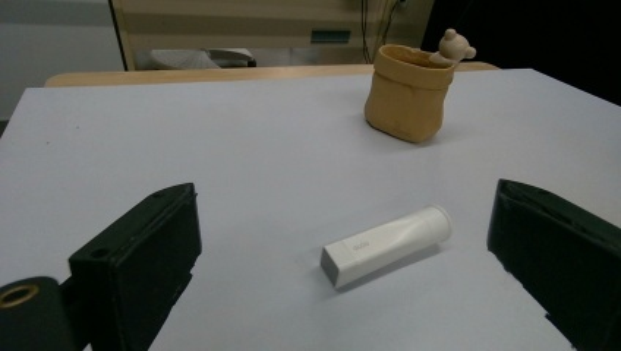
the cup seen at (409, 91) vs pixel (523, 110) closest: cup seen at (409, 91)
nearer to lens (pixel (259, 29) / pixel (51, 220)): pixel (51, 220)
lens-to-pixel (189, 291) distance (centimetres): 17.3
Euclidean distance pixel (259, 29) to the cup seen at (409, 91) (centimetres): 125.3
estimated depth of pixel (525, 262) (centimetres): 7.6
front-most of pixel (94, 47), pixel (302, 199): pixel (302, 199)
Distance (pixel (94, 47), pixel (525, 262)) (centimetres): 142.6
